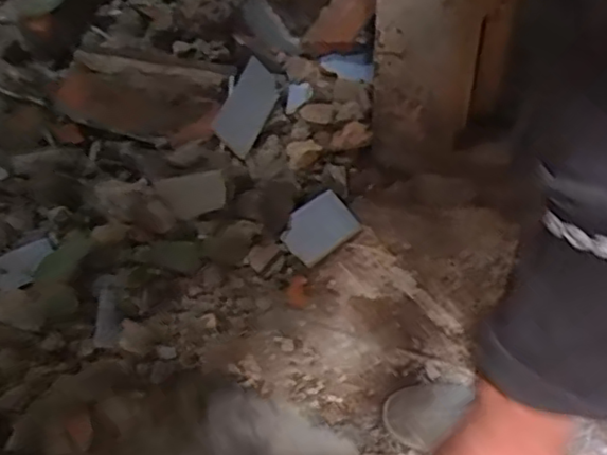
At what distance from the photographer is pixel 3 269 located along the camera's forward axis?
3.757 ft

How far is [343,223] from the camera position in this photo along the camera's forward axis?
1.24 meters

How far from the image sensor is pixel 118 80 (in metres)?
1.28

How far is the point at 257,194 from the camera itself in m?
1.24

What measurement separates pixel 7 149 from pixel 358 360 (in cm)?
85.6

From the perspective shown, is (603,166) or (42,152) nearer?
(603,166)

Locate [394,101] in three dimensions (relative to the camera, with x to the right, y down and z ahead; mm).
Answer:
(153, -213, 1180)

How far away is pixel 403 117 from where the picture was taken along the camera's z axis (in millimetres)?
1189

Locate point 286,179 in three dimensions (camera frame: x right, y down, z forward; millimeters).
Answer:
(-31, -88, 1271)

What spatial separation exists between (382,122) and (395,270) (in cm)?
25.8

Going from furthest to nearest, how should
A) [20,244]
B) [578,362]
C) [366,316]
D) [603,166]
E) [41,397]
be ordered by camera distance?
[20,244] → [366,316] → [41,397] → [578,362] → [603,166]

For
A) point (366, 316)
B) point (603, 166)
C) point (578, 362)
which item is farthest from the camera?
point (366, 316)

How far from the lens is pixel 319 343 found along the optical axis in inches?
41.57

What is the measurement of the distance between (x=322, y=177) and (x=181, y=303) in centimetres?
37.8

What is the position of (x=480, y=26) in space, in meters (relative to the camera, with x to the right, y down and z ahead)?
(0.282, -0.320, 1.123)

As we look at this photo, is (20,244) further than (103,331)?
Yes

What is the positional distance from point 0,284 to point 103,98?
392 millimetres

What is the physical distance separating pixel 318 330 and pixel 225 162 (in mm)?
359

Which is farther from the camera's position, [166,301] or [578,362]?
[166,301]

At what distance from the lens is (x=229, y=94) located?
128.8 centimetres

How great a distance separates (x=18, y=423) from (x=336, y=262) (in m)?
0.55

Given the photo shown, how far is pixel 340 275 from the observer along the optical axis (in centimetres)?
115.5

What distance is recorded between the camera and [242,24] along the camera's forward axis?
1.37 meters
